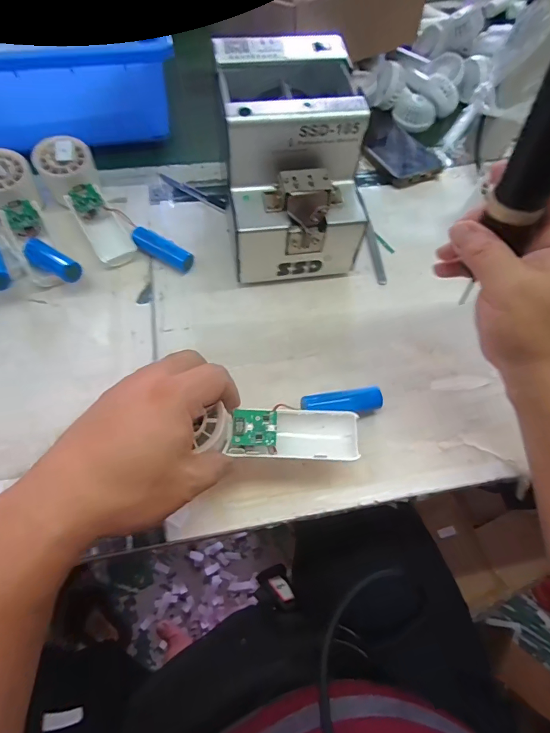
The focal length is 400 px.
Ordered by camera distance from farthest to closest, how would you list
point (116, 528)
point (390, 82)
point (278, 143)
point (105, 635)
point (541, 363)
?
1. point (105, 635)
2. point (390, 82)
3. point (278, 143)
4. point (541, 363)
5. point (116, 528)

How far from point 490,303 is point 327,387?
0.15 meters

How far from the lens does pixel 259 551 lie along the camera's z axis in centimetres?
94.0

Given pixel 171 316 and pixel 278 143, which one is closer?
pixel 278 143

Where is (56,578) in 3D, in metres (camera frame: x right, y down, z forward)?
(-0.112, 0.109, 0.205)

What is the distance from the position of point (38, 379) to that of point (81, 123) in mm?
327

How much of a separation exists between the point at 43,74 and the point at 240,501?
489mm

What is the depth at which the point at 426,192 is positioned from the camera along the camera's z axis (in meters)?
0.52

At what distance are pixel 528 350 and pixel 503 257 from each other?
0.07 metres

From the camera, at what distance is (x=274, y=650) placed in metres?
0.33

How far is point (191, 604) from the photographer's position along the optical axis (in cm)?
90.3

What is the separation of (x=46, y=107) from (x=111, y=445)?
447mm

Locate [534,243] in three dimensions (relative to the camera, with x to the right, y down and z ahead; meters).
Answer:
(0.180, -0.086, 0.275)

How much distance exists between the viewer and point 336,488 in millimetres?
336

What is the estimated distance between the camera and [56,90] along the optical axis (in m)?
0.44

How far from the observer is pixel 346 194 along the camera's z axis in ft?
1.25

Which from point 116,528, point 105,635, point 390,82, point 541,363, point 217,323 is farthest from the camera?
point 105,635

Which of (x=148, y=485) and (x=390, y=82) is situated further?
(x=390, y=82)

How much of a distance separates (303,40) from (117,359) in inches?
13.75

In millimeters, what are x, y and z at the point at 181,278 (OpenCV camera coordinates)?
(-100, -95, 428)

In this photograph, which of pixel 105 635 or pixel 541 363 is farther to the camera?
pixel 105 635

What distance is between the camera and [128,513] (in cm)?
21.9

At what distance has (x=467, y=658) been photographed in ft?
1.32
